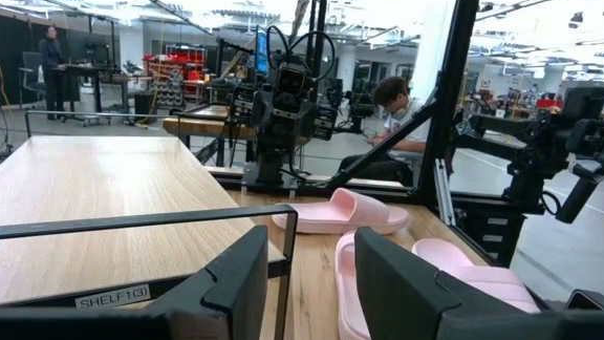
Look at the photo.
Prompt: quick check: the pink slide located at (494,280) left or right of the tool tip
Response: right

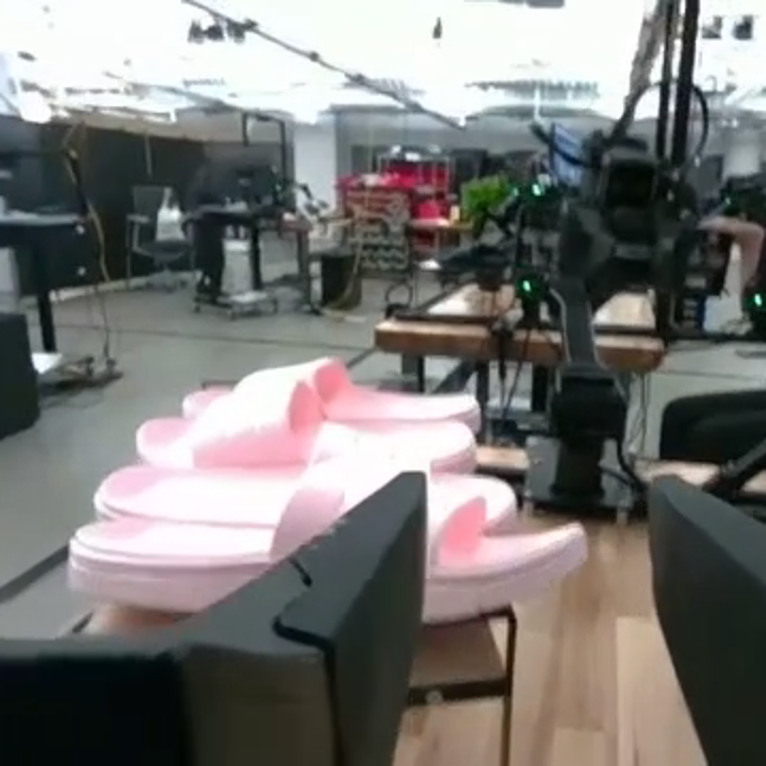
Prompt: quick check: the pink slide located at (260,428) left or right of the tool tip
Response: left

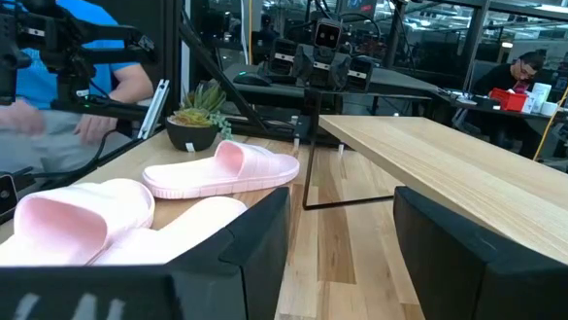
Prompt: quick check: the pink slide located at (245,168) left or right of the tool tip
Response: left

